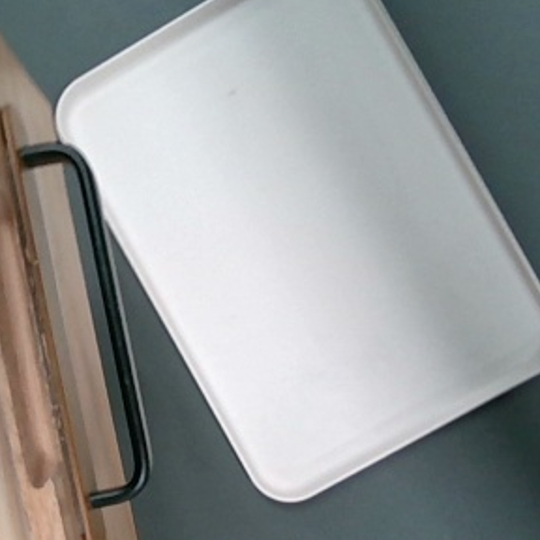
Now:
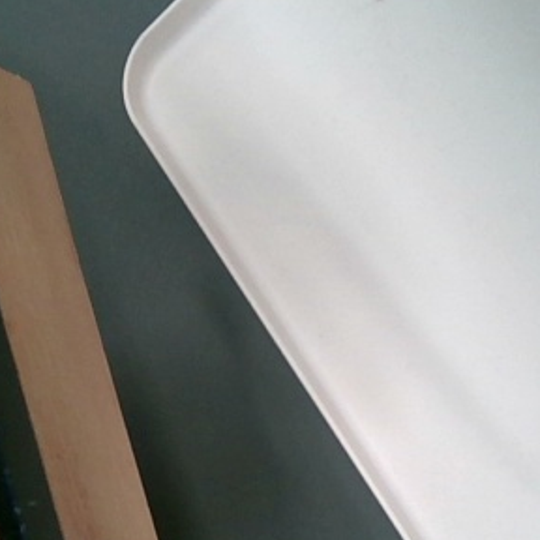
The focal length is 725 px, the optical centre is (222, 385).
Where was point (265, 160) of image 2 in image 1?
[151, 176]
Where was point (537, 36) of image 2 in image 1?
[318, 133]
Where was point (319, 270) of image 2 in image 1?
[180, 252]
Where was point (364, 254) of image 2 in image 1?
[210, 244]
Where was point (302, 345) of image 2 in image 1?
[165, 299]
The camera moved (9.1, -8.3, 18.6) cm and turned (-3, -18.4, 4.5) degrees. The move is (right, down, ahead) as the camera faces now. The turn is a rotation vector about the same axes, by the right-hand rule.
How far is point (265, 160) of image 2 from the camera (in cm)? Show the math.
Match in image 1: (151, 176)
Lens distortion: small
With the camera's turn undone = (151, 176) rotated by (3, 18.4, -4.5) degrees = (369, 127)
Disparity in x = 369 − 265 = 104 px
Pixels from centre = 369 − 222 = 147 px
Depth = (focal length × move right − pixels from centre × move ahead) ÷ disparity = (725 × 9.1 − 147 × 18.6) ÷ 104 = (6597.5 − 2734.2) ÷ 104 = 3863.3 ÷ 104 = 37.1 cm
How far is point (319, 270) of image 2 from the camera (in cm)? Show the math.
Match in image 1: (180, 252)
Lens distortion: small
With the camera's turn undone = (180, 252) rotated by (3, 18.4, -4.5) degrees = (406, 202)
Disparity in x = 406 − 319 = 87 px
Pixels from centre = 406 − 222 = 184 px
Depth = (focal length × move right − pixels from centre × move ahead) ÷ disparity = (725 × 9.1 − 184 × 18.6) ÷ 87 = (6597.5 − 3422.4) ÷ 87 = 3175.1 ÷ 87 = 36.5 cm
